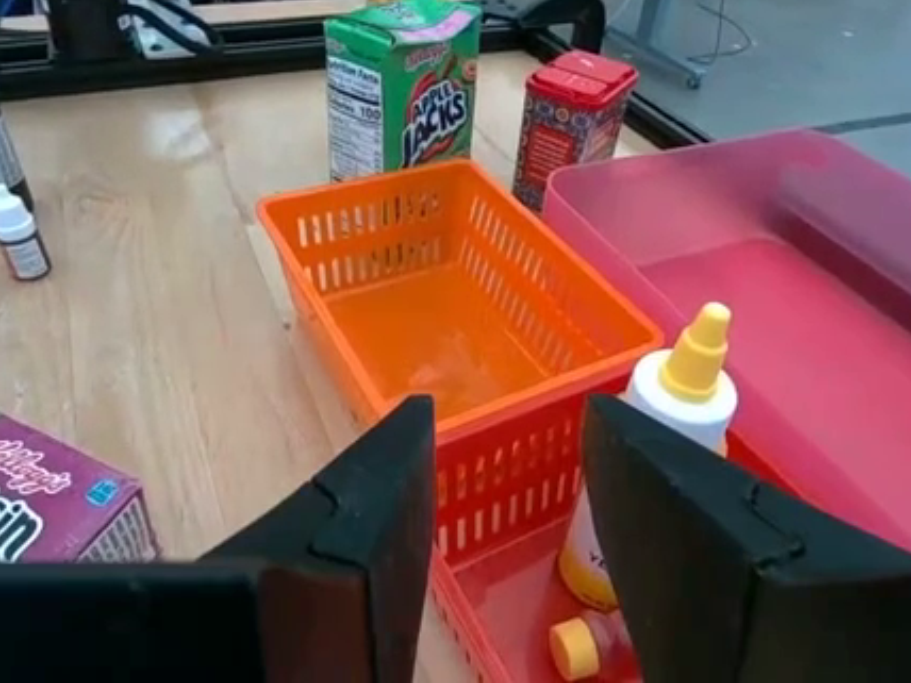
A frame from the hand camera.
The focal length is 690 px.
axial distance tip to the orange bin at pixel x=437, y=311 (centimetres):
22.3
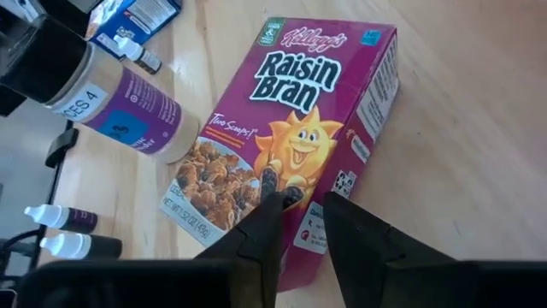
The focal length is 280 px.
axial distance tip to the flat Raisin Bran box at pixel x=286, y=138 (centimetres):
1.6
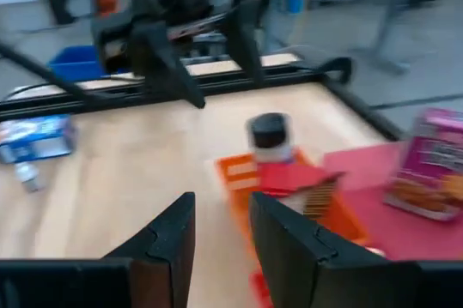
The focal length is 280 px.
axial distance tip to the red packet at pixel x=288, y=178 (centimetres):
16.0
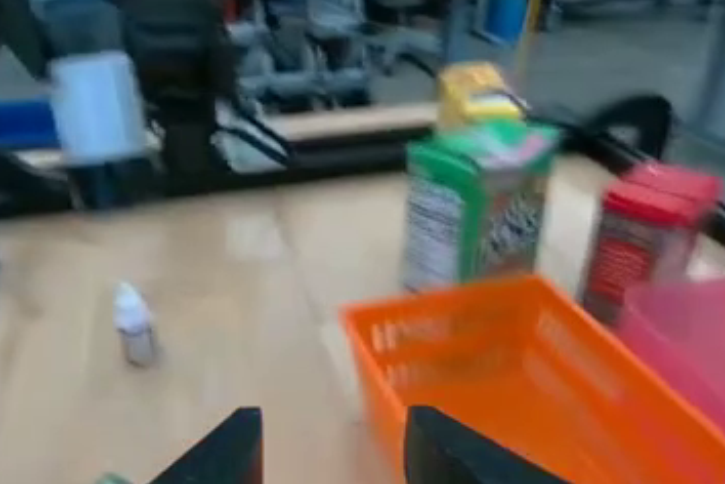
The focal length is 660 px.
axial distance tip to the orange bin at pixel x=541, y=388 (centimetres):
21.6
